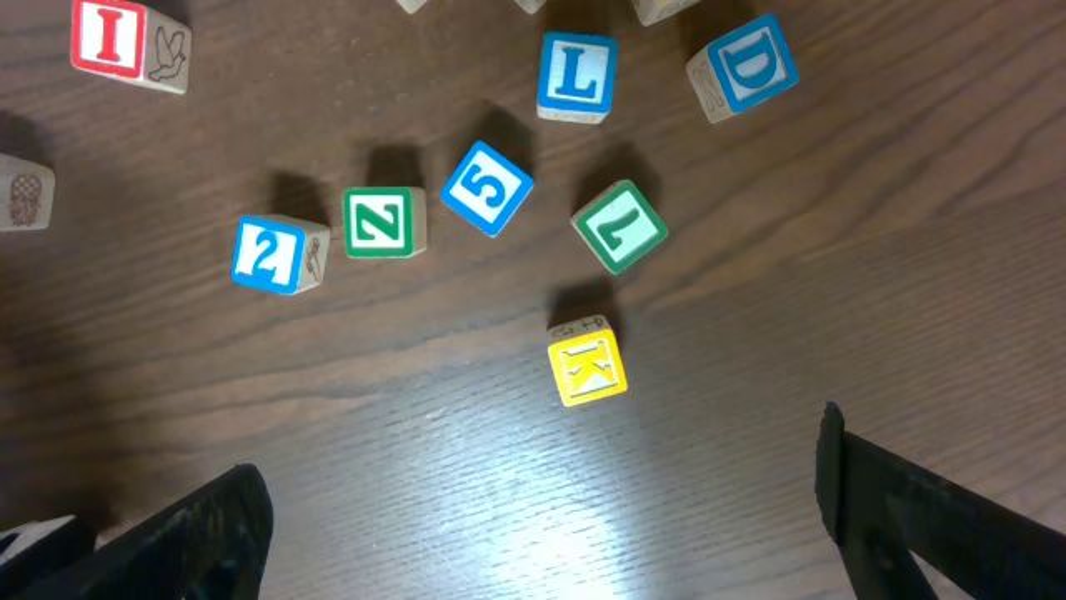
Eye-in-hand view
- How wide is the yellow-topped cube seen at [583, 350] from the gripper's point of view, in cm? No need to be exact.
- 3 centimetres
